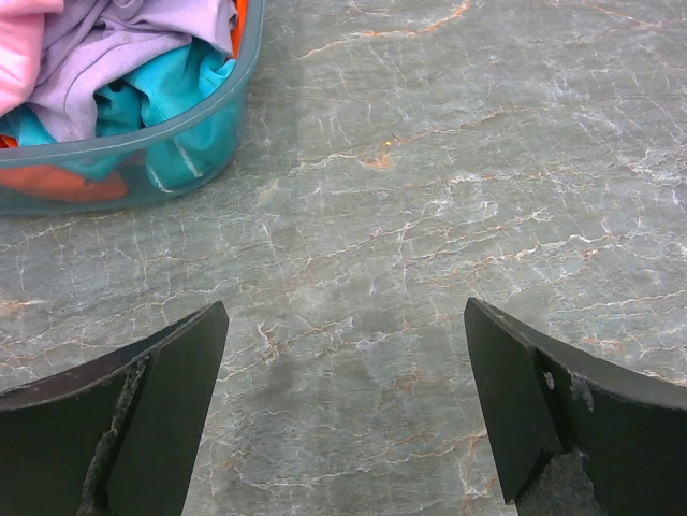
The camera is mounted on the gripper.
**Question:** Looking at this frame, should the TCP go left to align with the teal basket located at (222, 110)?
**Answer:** yes

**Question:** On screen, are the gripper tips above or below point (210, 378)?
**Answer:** above

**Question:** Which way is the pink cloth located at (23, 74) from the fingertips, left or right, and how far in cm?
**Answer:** 15.6 to the left

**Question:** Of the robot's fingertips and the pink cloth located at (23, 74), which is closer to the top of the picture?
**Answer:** the pink cloth located at (23, 74)

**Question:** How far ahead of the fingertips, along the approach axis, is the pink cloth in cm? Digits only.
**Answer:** 11.6

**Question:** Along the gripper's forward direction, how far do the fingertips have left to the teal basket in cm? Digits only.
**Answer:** 11.4

